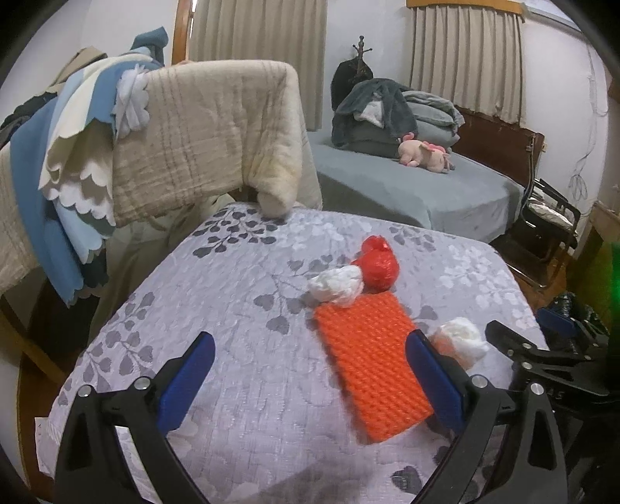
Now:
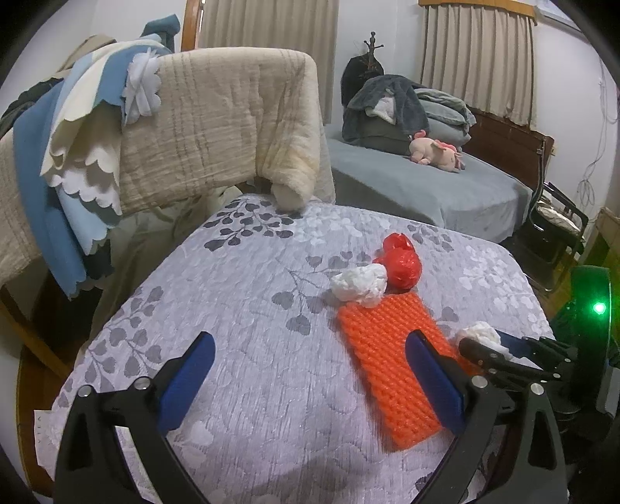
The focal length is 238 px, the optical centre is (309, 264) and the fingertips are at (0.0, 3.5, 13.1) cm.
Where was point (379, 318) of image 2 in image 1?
[354, 317]
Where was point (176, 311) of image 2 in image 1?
[166, 314]
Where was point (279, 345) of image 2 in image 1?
[260, 344]
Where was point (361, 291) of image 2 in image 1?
[336, 292]
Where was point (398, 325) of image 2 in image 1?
[373, 323]
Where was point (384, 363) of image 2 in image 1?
[358, 359]
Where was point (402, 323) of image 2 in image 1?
[378, 321]
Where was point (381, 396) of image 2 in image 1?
[355, 391]
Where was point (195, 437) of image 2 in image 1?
[181, 428]
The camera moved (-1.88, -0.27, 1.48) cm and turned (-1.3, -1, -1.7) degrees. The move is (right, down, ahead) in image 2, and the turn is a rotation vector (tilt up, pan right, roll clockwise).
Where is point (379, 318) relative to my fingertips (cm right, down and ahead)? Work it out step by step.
In image 1: (354, 317)
Lens distortion: too large to triangulate
Depth ≈ 21.2 cm
Right of the camera ≈ 6.5 cm
Down from the camera ≈ 5.0 cm
From the fingertips = (right, down, depth) - fingertips = (6.5, 5.0, 21.2) - (0.0, 3.5, 13.1) = (6.5, 1.5, 8.1) cm
Between the fingers? no
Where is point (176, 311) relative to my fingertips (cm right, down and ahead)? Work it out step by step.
In image 1: (166, 314)
Lens distortion: too large to triangulate
Depth ≈ 21.7 cm
Right of the camera ≈ -14.0 cm
Down from the camera ≈ 4.9 cm
From the fingertips = (right, down, depth) - fingertips = (-14.0, 4.9, 21.7) - (0.0, 3.5, 13.1) = (-14.0, 1.4, 8.6) cm
Between the fingers? no
